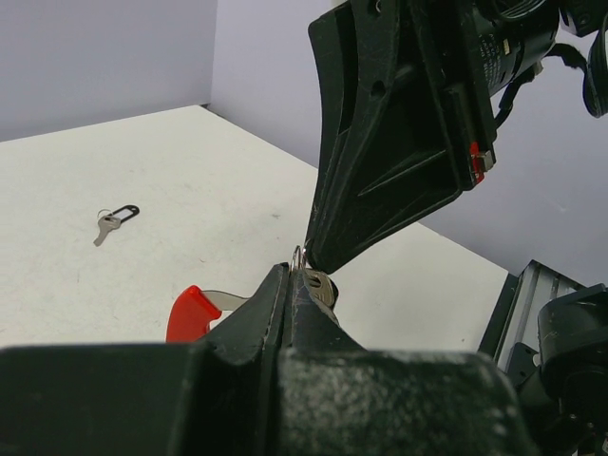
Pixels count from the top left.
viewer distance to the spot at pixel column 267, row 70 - 0.749 m
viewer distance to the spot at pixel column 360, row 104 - 0.164 m
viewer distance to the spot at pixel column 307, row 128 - 0.749 m
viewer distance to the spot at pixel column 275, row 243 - 0.505 m
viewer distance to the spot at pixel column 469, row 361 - 0.033 m
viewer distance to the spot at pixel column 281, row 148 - 0.806 m
